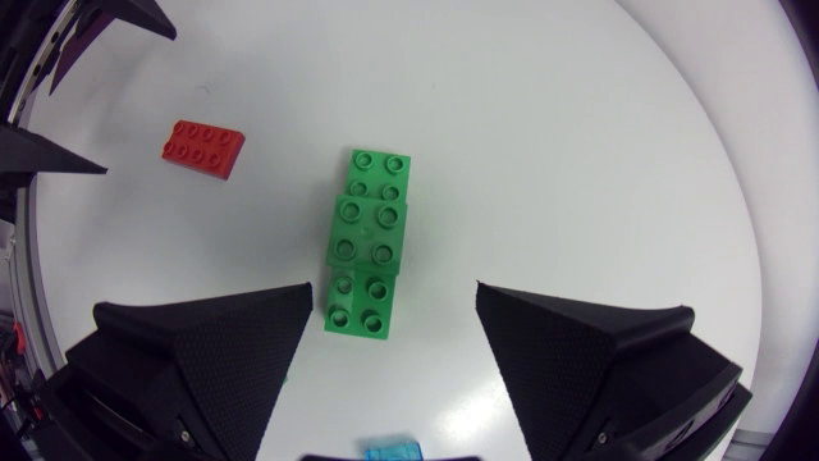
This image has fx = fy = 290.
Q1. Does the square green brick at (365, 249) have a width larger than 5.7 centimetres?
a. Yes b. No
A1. b. No

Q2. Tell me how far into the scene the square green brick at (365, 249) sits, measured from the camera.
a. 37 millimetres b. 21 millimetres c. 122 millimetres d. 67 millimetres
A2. c. 122 millimetres

